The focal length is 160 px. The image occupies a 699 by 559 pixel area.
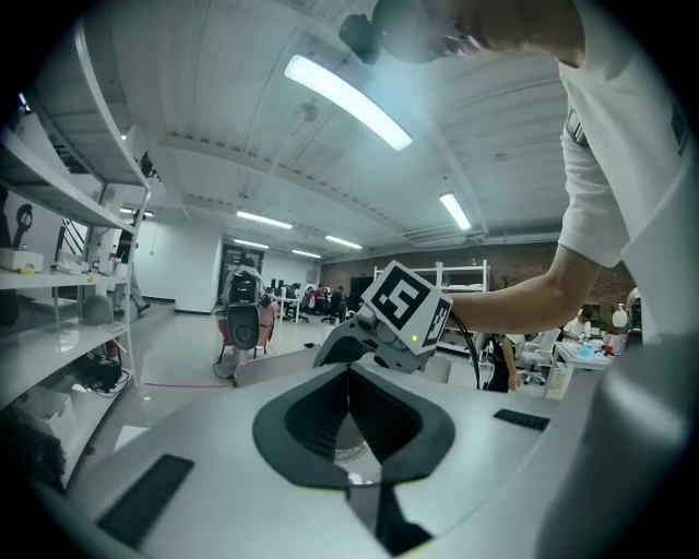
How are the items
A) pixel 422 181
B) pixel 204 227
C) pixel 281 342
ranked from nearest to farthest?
pixel 422 181 < pixel 281 342 < pixel 204 227

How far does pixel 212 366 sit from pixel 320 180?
3.29m

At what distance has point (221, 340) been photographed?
102.08 inches

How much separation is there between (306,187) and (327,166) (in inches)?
19.80

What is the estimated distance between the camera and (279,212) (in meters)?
3.77

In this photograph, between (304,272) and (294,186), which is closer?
(294,186)

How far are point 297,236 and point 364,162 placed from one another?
352.9cm

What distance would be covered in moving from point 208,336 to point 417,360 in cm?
384.1

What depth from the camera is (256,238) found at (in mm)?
4925

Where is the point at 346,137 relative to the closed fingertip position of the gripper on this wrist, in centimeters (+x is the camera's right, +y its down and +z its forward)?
(-2.8, -181.8, 151.9)

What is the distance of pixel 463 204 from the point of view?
2573mm

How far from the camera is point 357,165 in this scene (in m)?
2.12

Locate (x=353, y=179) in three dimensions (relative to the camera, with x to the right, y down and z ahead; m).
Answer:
(0.080, -1.691, 2.470)

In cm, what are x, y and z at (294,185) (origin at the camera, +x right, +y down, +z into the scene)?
(-89.1, -159.8, 242.4)

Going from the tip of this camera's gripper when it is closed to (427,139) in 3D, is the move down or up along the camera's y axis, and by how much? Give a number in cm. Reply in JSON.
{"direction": "up", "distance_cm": 152.7}

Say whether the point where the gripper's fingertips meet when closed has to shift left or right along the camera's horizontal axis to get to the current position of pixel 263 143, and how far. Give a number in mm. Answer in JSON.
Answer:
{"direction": "left", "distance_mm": 1152}

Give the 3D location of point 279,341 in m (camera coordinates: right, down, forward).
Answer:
(-1.406, 1.206, 3.103)

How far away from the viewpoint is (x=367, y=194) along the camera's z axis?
2.86 metres

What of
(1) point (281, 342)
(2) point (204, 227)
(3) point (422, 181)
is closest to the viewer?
(3) point (422, 181)

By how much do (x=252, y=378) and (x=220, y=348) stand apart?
2.97m

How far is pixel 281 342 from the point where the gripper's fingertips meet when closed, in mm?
3470

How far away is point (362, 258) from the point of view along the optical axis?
5.24m

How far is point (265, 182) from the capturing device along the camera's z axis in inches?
97.76

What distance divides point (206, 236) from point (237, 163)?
3.39m

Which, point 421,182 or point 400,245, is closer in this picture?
point 421,182

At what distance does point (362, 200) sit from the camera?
10.103ft

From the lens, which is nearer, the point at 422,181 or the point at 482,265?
the point at 422,181
